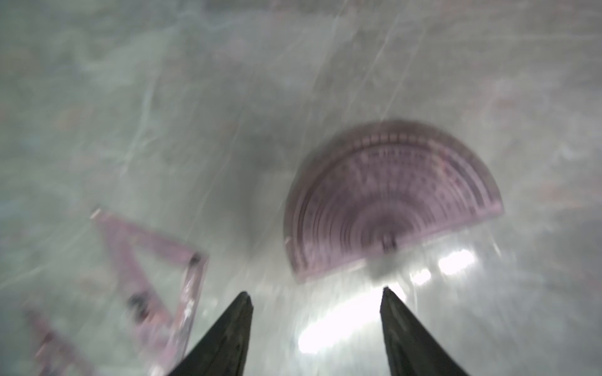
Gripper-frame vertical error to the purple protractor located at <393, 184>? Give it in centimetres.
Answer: It's 4.2 centimetres up.
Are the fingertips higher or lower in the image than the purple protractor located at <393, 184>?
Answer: The fingertips are lower in the image.
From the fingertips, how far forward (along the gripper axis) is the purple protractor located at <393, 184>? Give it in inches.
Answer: That'd be 1.1 inches.
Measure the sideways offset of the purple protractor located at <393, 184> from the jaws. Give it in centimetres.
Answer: Estimate: 3.9 centimetres right.
